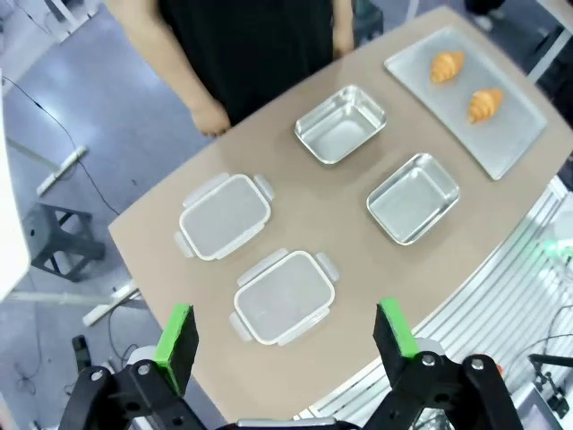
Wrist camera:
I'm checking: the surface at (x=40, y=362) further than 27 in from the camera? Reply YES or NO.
YES

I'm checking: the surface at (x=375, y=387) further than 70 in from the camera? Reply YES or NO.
NO

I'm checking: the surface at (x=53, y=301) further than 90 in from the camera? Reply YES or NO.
NO

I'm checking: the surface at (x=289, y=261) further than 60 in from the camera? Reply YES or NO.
NO

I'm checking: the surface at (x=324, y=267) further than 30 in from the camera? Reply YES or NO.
NO

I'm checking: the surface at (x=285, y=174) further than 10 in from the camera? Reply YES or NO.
YES

